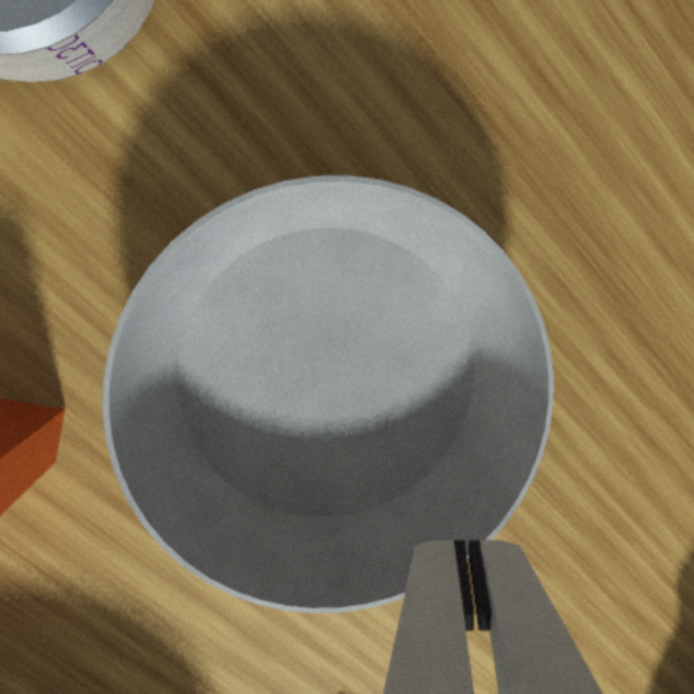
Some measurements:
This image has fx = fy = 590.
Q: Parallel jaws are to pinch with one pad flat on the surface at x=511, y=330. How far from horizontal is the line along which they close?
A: approximately 14°
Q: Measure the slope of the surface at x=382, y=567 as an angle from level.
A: approximately 80°
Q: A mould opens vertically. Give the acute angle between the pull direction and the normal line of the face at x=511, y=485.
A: approximately 87°
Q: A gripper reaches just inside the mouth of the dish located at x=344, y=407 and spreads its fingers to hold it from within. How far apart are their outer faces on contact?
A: approximately 5 in
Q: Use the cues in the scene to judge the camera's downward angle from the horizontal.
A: approximately 78°
